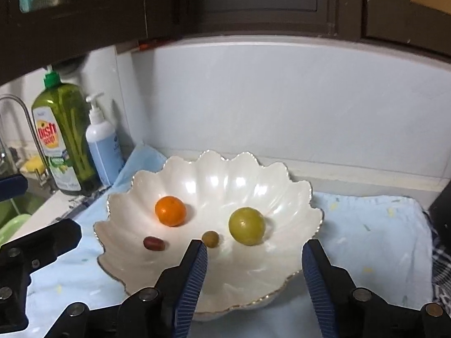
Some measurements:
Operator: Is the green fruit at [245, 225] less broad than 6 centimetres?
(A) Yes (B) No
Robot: A
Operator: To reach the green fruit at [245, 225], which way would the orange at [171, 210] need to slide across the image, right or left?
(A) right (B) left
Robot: A
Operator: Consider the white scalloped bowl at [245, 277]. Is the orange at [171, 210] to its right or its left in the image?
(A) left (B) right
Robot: A
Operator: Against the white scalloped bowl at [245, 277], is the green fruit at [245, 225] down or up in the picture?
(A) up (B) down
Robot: A
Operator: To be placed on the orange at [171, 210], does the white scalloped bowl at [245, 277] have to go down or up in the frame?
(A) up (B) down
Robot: A
